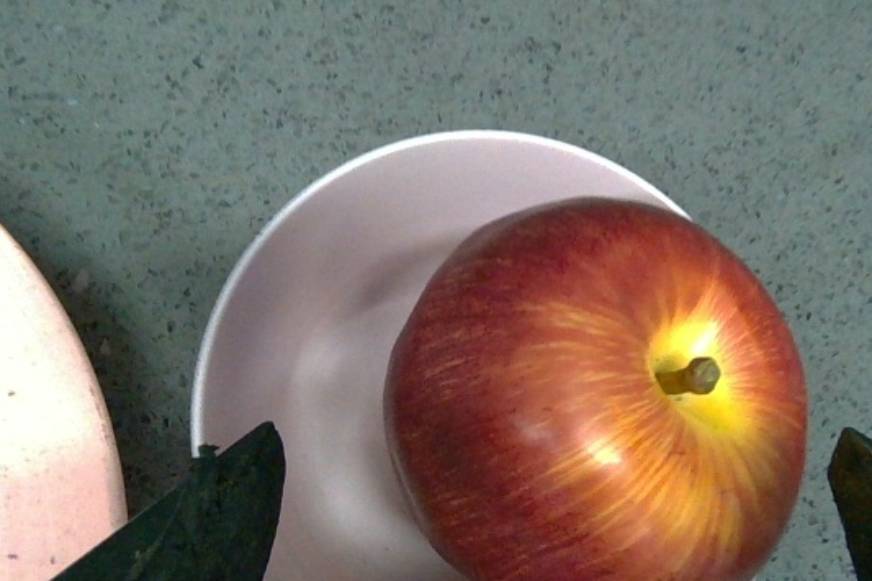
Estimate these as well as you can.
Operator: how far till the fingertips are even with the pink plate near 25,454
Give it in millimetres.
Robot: 22 mm
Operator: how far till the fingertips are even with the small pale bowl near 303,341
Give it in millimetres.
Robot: 49 mm
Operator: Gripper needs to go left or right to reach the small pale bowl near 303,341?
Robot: Left
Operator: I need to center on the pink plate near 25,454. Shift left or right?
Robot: Left
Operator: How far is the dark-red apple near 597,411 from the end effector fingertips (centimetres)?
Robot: 1.1 cm
